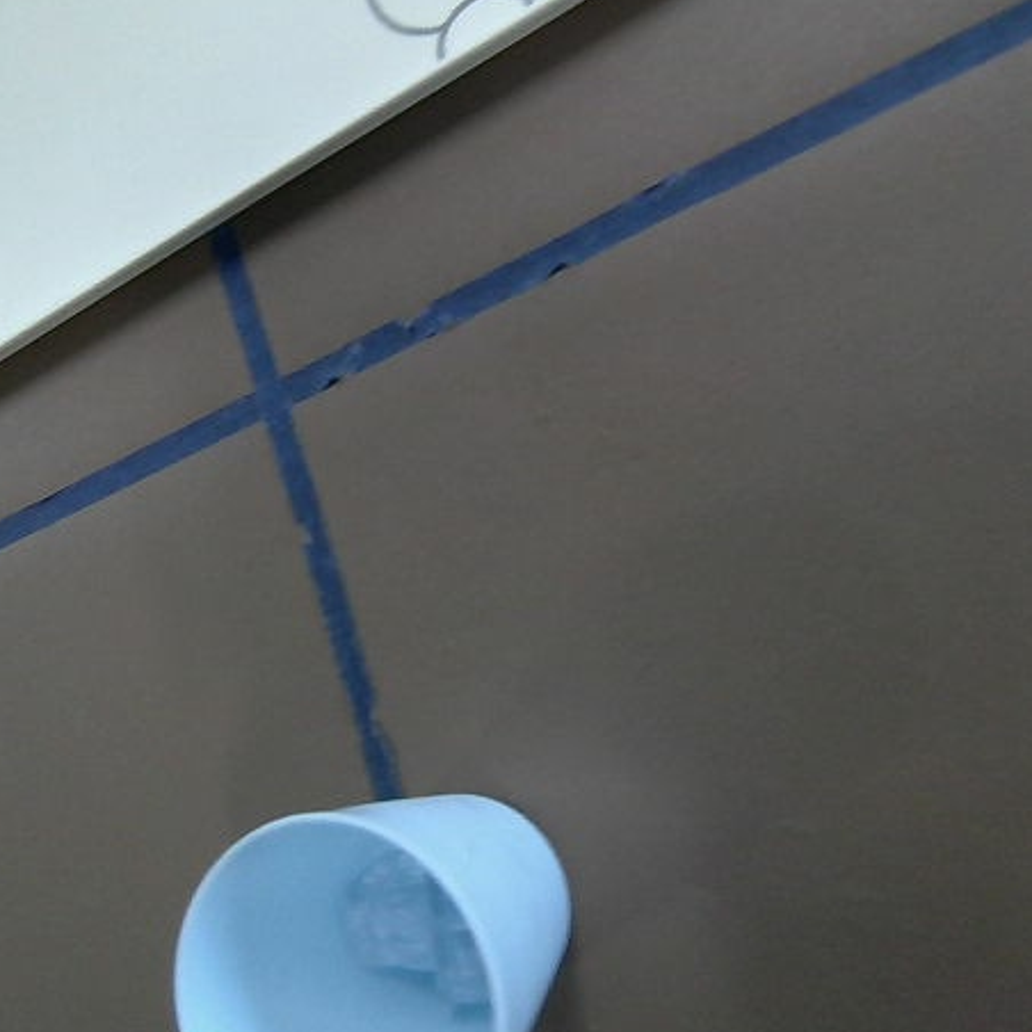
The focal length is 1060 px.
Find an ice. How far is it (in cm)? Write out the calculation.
Pixel: (405, 923)
Endpoints: (358, 877), (473, 1005)
Apparent span = √((473 - 358)² + (1005 - 877)²) = 172 px
Physical span ≈ 4.5 cm
Depth = focal length · physical span / apparent span = 1060 · 4.5 / 172 = 27.7 cm
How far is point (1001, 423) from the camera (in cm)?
25.1
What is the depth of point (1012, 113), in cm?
25.4
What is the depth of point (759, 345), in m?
0.274
